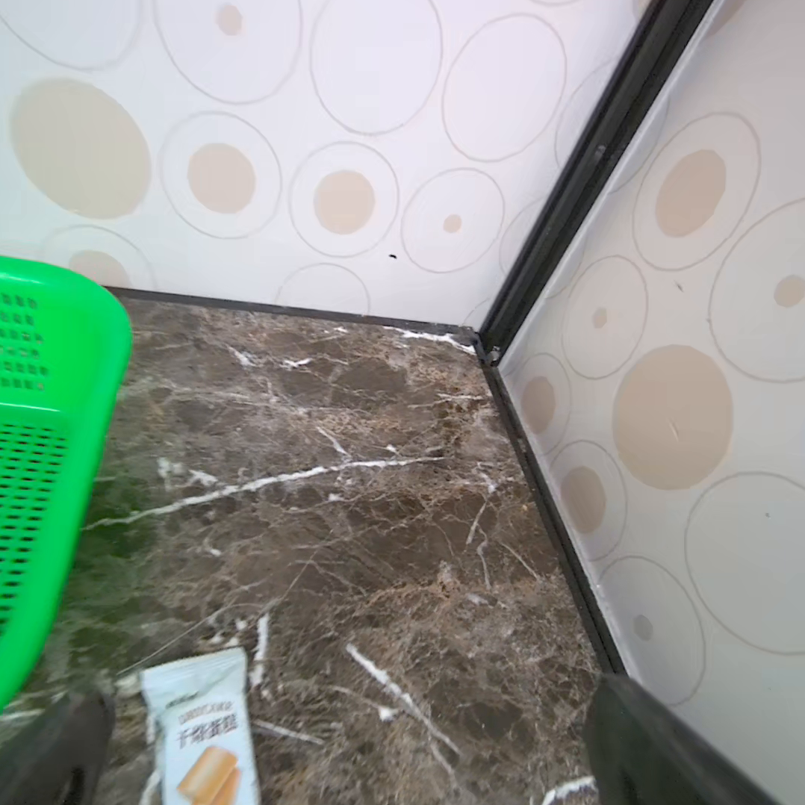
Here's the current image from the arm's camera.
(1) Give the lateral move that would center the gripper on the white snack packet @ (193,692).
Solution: left: 8.7 centimetres
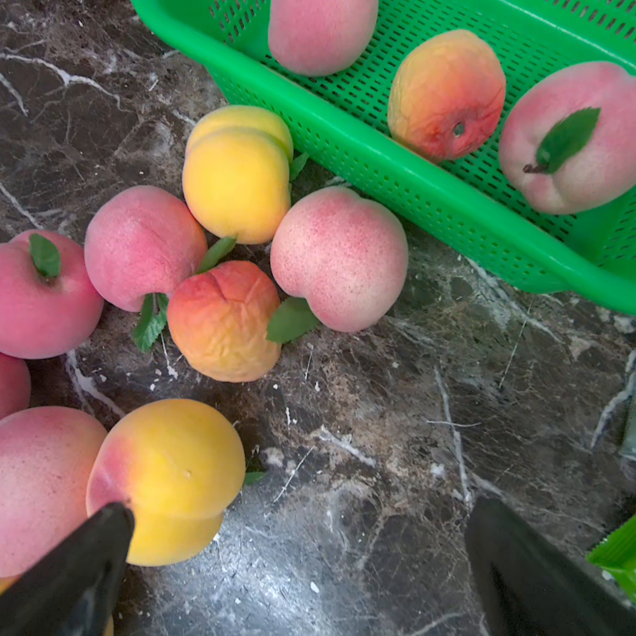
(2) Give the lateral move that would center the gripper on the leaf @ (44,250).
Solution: left: 15.3 centimetres
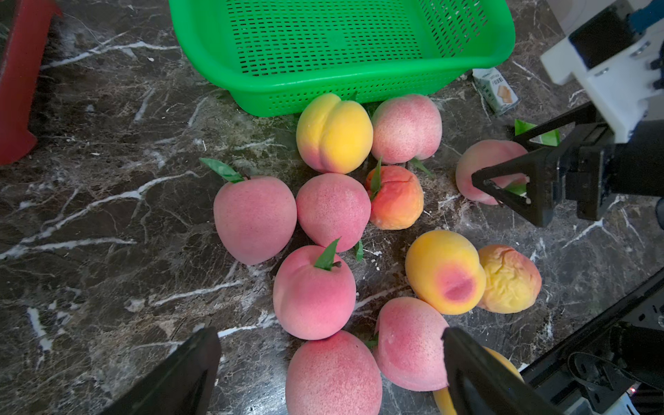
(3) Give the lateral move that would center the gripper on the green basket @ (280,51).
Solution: left: 6.6 centimetres
